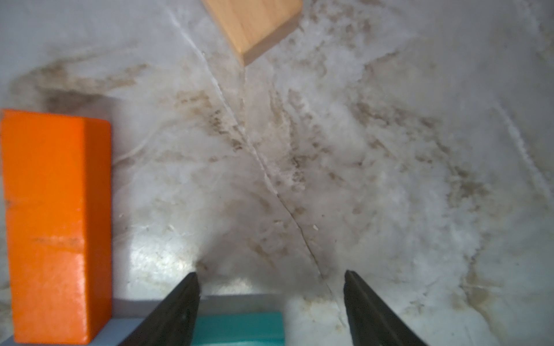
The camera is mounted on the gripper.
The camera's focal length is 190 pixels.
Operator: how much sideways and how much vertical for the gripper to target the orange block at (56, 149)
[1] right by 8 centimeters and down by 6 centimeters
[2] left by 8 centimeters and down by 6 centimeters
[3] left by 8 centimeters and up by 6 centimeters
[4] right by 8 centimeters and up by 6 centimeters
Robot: [3]
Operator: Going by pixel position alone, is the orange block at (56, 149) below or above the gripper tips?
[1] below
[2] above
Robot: [2]
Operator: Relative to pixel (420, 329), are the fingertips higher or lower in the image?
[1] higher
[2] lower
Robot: [1]
